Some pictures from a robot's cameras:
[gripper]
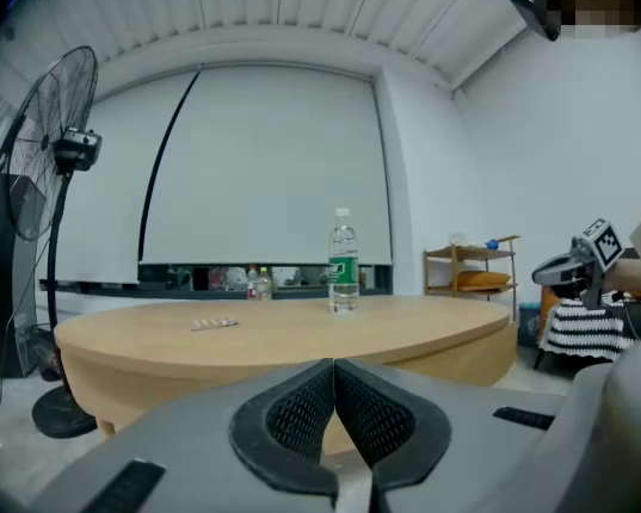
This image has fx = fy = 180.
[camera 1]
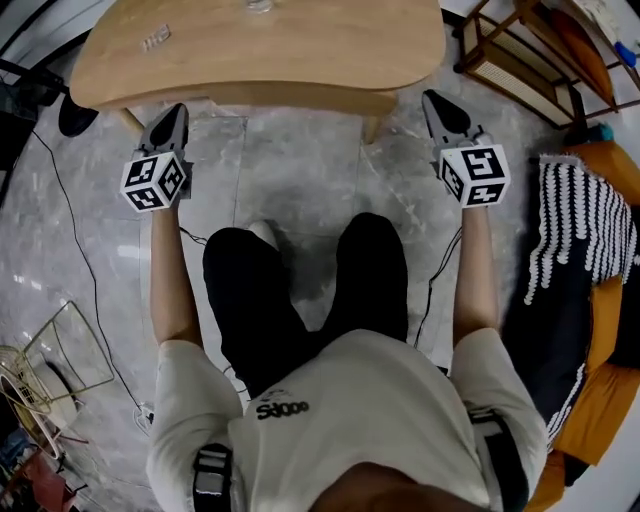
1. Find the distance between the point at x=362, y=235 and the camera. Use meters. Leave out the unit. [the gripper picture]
1.229
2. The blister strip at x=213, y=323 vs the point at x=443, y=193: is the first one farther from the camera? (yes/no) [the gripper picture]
no
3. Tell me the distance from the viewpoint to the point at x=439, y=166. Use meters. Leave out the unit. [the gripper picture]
1.206
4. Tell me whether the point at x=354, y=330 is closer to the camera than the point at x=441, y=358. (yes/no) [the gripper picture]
no
